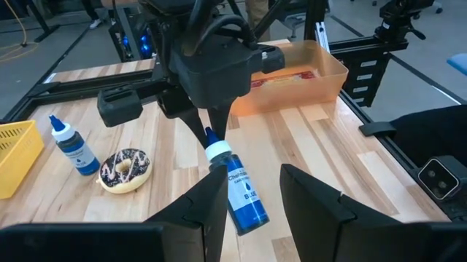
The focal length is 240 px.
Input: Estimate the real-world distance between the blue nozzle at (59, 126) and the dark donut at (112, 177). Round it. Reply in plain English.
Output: They're about 0.11 m apart.
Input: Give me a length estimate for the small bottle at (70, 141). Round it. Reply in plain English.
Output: close to 0.12 m
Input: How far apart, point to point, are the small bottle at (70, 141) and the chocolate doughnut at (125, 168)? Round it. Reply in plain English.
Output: Estimated: 0.09 m.
